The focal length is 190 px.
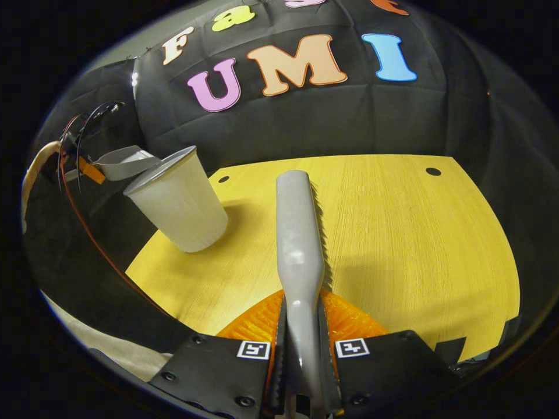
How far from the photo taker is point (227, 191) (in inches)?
27.85

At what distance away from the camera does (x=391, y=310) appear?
20.9 cm

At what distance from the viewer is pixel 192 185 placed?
383mm

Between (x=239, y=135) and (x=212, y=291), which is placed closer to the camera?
(x=212, y=291)

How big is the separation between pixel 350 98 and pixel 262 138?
0.427 m

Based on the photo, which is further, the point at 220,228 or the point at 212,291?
the point at 220,228

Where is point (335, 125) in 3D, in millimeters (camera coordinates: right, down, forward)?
(218, -391, 687)

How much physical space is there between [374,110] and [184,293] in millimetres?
900

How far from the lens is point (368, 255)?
0.306m

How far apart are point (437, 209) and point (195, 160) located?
0.562 m

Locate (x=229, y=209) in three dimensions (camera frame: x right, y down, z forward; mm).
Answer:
(-156, -2, 582)

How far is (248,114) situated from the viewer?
2.401ft

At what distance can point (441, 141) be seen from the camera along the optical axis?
527 millimetres

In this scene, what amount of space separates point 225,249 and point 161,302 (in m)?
0.235

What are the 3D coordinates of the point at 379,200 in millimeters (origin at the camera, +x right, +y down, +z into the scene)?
(239, -30, 417)

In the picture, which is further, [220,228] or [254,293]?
[220,228]

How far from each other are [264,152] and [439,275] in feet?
2.746

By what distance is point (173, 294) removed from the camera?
0.358 m

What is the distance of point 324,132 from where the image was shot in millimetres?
722

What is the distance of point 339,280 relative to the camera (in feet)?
0.936

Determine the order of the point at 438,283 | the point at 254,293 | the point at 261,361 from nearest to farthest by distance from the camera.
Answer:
the point at 261,361 → the point at 438,283 → the point at 254,293

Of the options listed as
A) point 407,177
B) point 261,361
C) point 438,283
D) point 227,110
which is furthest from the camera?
point 227,110

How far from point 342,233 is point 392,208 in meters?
0.144
